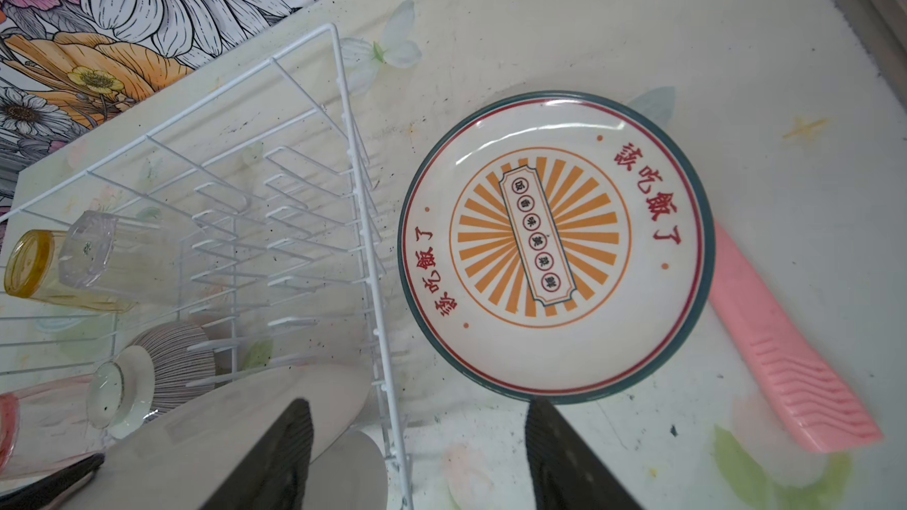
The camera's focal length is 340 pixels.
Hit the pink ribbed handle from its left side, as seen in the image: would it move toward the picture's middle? no
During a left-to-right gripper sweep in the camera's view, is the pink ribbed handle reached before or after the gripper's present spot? after
